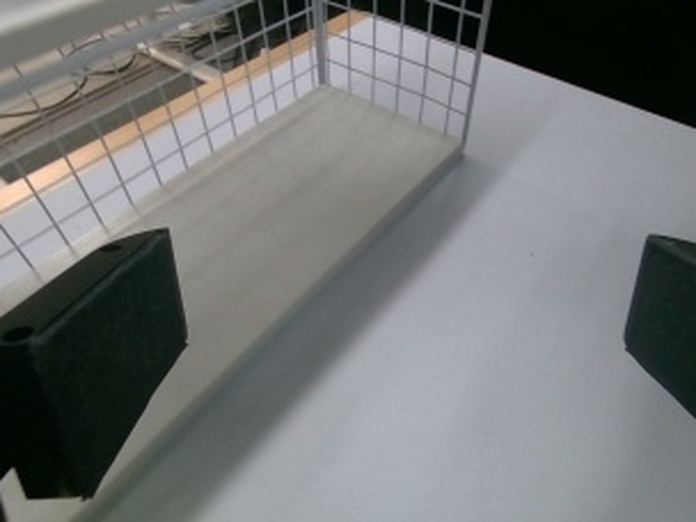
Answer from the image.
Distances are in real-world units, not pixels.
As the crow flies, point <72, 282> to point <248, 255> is 254 millimetres.
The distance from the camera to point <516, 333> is 301 millimetres.
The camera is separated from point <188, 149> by 412 millimetres.
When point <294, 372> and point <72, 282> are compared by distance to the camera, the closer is point <72, 282>.
